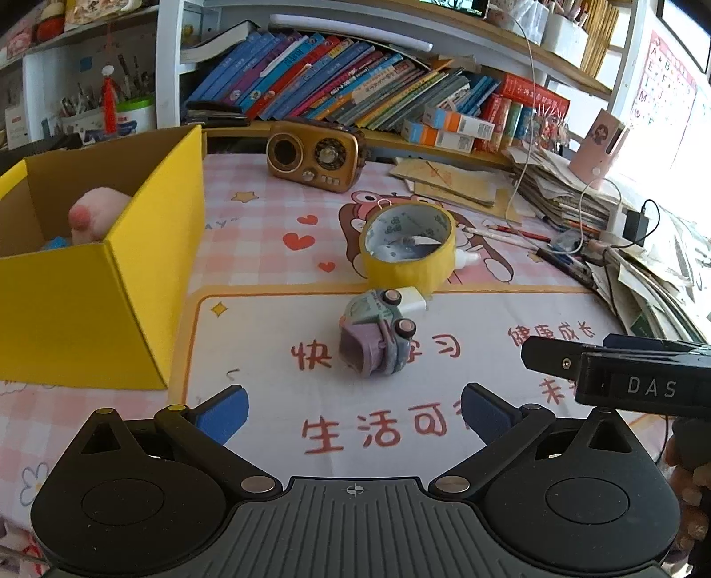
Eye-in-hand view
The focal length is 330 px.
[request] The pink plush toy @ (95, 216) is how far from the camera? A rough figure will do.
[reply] Estimated at 21cm.
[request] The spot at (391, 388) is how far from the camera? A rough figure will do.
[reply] Estimated at 23cm.
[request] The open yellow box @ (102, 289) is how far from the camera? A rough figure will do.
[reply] Estimated at 13cm.
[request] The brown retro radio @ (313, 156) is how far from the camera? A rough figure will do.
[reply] Estimated at 41cm.
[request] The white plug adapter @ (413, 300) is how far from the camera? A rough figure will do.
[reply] Estimated at 26cm.
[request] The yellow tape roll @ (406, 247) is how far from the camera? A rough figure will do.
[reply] Estimated at 30cm.
